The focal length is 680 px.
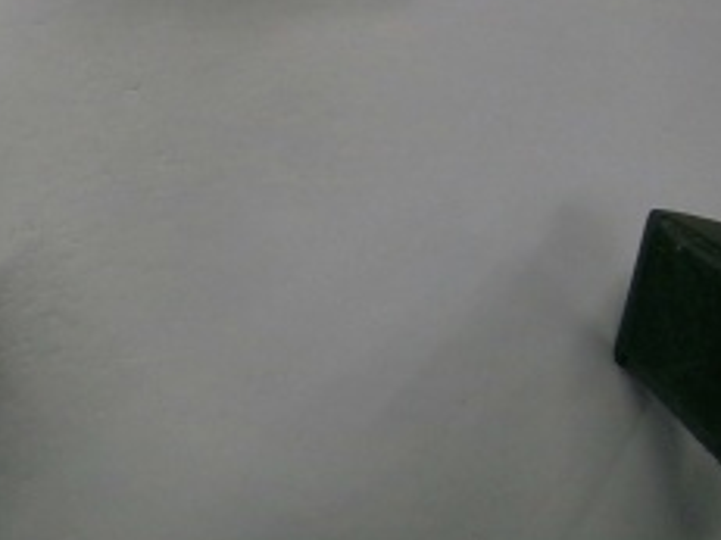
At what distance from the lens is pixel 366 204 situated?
109 millimetres

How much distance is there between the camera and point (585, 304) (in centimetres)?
10.8

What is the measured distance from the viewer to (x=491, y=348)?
0.103 m

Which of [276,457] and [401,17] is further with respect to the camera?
[401,17]

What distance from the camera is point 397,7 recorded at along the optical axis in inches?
4.93

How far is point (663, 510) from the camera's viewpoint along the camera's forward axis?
9.8cm

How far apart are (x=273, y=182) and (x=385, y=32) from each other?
0.122 ft

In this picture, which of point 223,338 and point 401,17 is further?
point 401,17

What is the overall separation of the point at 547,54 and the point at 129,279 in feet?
0.273

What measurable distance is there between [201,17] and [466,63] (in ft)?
0.157

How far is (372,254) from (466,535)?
4.1 cm

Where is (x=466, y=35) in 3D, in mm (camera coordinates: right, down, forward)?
(19, -42, 125)

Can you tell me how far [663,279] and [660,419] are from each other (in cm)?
2.7

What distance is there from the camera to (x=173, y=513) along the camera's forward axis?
8.6cm

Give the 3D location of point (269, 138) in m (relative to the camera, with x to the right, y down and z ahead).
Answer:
(-0.015, -0.022, 0.110)

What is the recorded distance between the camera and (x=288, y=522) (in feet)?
0.291

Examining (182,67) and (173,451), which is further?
(182,67)

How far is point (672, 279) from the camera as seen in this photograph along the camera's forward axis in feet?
0.277

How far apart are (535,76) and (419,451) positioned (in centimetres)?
6.9

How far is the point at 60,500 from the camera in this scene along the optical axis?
84mm

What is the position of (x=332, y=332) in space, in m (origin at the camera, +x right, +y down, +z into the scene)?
(-0.004, 0.009, 0.100)
